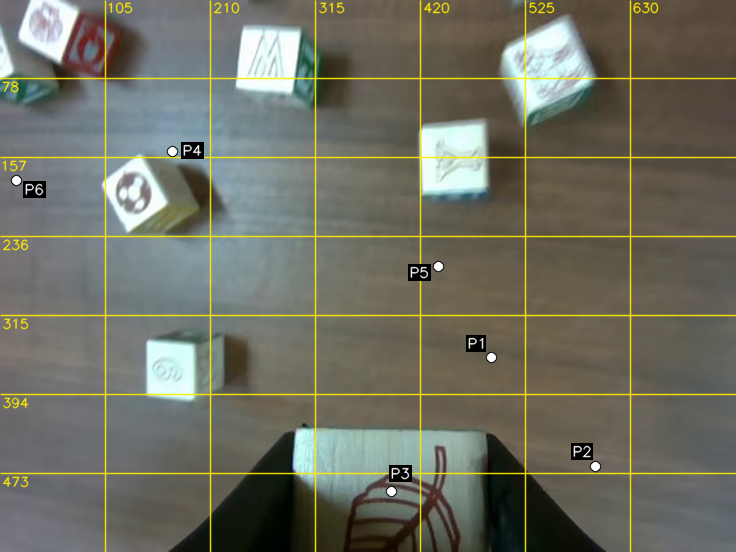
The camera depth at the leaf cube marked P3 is 8 cm.
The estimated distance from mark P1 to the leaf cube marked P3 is 18 cm.
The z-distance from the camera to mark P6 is 31 cm.
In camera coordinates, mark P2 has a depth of 24 cm.
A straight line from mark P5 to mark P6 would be 27 cm long.
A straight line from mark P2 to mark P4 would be 28 cm long.
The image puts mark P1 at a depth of 25 cm.
